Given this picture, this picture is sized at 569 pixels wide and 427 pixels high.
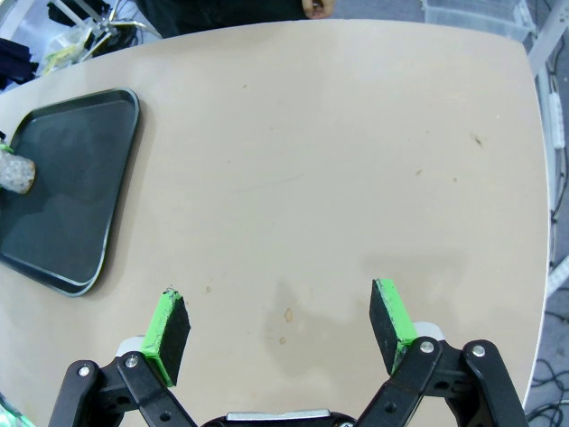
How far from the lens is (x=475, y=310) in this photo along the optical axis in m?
0.224

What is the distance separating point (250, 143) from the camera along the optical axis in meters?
0.307

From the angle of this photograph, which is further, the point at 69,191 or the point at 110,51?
the point at 110,51

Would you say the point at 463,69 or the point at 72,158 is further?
the point at 72,158

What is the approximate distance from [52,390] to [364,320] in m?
0.411

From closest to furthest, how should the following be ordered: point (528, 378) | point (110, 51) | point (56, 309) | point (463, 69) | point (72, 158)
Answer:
point (528, 378) → point (463, 69) → point (56, 309) → point (72, 158) → point (110, 51)

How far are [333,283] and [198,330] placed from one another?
0.430ft

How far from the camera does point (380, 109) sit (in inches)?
11.05

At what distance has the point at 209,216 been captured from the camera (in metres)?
0.301

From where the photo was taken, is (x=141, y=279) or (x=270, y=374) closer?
(x=270, y=374)

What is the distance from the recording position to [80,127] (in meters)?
0.383

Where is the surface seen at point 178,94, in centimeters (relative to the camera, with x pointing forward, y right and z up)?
(34.7, -12.2, 13.8)

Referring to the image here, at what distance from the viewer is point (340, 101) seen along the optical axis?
293 mm

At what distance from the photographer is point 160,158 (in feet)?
1.092

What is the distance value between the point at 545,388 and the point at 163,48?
1.519 m

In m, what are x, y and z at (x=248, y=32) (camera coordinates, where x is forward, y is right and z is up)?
(0.342, -0.042, 0.211)

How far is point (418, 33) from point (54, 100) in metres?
0.545

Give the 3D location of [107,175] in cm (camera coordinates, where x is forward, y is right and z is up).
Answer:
(34.5, -20.7, 4.5)

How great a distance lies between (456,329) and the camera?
225 millimetres

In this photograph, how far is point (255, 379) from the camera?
10.13 inches

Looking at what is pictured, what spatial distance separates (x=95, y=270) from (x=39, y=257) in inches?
5.03

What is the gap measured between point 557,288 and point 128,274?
52.89 inches

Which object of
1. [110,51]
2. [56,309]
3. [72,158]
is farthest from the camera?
[110,51]
